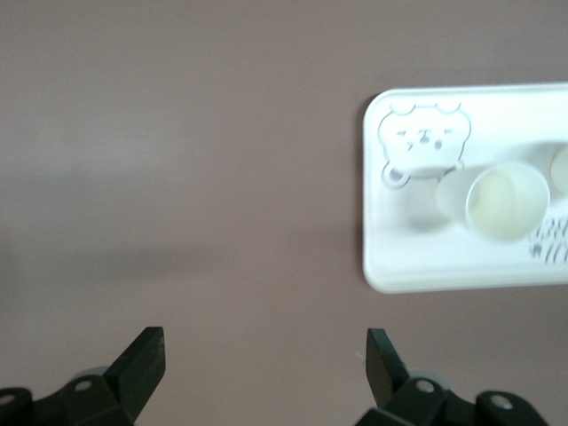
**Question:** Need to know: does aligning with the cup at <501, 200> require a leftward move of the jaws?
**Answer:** no

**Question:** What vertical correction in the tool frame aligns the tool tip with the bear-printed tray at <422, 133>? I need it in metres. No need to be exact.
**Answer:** 0.13 metres up

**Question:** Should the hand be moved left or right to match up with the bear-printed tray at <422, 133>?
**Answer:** right

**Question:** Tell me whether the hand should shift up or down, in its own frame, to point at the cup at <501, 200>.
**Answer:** up

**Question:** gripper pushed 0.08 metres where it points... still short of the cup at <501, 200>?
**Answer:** yes

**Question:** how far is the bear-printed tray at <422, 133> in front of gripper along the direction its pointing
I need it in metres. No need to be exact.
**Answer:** 0.22 metres

